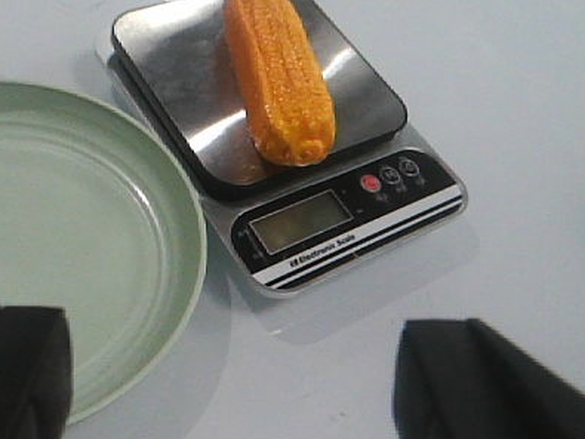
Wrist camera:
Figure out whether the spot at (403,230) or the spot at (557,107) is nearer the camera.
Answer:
the spot at (403,230)
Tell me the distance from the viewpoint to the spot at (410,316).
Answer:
15.4 inches
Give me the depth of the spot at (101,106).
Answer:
15.1 inches
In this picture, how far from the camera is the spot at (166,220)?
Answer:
14.5 inches
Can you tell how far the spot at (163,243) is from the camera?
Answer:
14.3 inches
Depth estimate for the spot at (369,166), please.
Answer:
16.2 inches
